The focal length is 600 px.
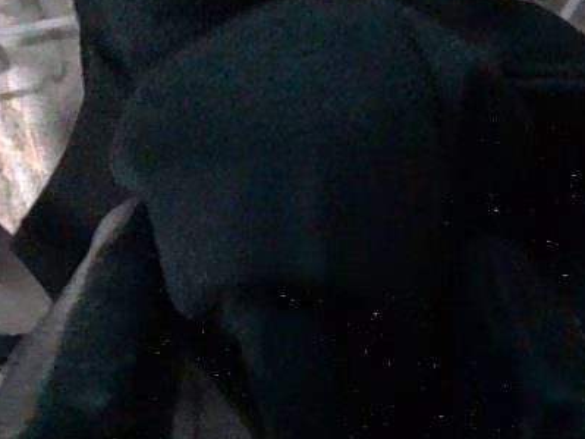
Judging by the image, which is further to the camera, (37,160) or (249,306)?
(37,160)

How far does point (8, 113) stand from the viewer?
1029 mm

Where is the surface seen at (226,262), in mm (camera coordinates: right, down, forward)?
(-7, 5, 65)

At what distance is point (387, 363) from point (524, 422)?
1.6 cm

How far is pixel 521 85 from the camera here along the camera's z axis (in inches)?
3.71

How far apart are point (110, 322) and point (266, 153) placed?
0.97 inches

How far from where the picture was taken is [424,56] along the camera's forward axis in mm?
70

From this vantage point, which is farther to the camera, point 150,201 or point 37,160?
point 37,160

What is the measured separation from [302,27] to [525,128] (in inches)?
1.40

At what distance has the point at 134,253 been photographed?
2.82 inches

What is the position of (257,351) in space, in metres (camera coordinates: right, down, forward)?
(-0.004, 0.014, 0.063)

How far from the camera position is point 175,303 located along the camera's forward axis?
0.230 feet

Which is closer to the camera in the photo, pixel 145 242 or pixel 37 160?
pixel 145 242

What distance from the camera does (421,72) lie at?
6.9 centimetres

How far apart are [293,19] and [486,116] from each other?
1.07 inches

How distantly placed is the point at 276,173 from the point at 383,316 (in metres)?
0.021

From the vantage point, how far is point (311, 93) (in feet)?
0.210

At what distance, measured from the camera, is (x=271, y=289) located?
0.209 ft

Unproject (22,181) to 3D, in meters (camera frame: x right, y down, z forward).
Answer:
(-0.459, -0.065, 0.970)

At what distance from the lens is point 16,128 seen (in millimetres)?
1018

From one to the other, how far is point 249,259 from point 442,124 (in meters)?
0.028
